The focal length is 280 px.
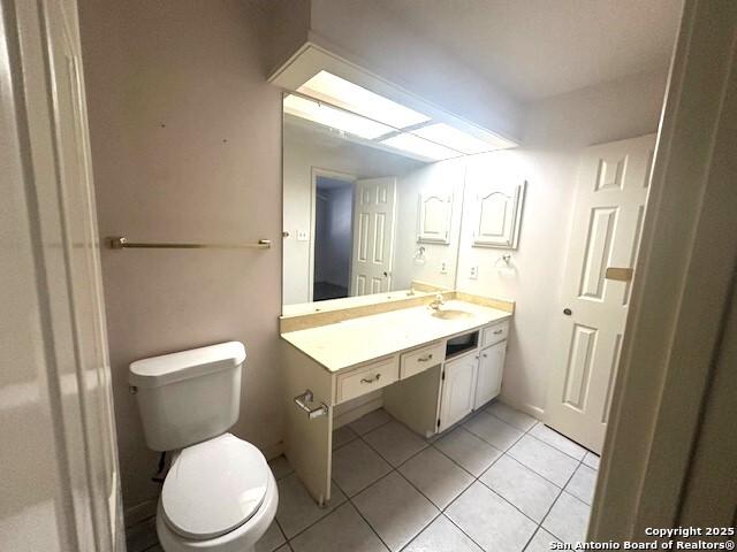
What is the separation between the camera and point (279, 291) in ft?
5.29

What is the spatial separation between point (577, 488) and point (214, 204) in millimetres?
2539

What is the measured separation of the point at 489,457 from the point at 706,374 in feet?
6.34

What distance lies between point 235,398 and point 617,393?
1.46 meters

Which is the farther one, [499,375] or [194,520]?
[499,375]

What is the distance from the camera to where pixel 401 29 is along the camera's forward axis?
4.41ft

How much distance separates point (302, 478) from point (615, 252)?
2354mm

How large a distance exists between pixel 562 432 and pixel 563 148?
208 cm

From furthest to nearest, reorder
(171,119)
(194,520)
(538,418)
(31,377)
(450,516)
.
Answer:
1. (538,418)
2. (450,516)
3. (171,119)
4. (194,520)
5. (31,377)

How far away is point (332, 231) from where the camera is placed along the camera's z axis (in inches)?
76.0

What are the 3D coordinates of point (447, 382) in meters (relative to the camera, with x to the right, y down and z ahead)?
(0.53, 0.71, 1.84)

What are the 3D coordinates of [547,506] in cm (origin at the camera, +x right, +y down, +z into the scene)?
(97, 125, 149)

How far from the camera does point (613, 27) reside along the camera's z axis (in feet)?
4.37

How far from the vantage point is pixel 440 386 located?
1.81 meters

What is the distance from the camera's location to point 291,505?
4.74ft

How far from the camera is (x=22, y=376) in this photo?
24cm

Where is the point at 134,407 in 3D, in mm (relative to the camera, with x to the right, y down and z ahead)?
(-1062, 598, 1250)

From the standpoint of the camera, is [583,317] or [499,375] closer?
[583,317]

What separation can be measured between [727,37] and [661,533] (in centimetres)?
53

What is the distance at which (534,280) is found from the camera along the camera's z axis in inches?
84.9

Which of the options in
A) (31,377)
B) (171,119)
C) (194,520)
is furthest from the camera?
(171,119)

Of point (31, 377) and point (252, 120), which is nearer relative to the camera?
point (31, 377)

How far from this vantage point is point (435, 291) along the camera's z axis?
2.57 m
